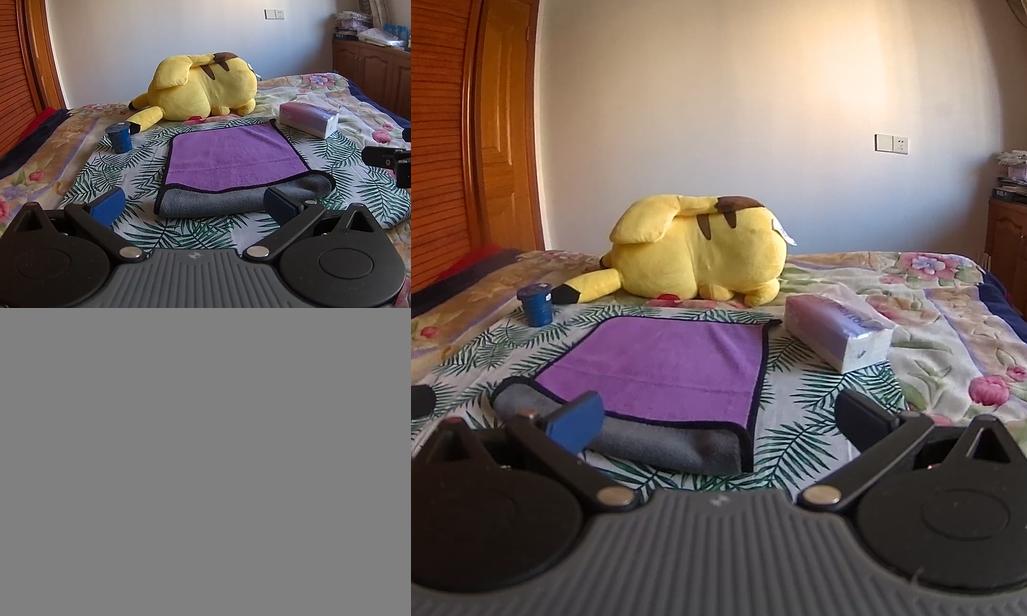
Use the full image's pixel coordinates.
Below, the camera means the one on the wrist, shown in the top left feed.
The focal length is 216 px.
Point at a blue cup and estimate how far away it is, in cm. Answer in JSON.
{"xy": [119, 137], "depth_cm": 52.0}
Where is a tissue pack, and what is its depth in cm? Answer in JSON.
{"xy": [308, 118], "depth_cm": 50.4}
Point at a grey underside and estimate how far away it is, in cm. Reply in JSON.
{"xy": [222, 200], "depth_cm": 32.4}
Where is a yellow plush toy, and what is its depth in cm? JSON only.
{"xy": [202, 89], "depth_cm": 71.5}
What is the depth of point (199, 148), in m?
0.51
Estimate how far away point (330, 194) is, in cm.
31.3
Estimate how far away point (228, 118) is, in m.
0.72
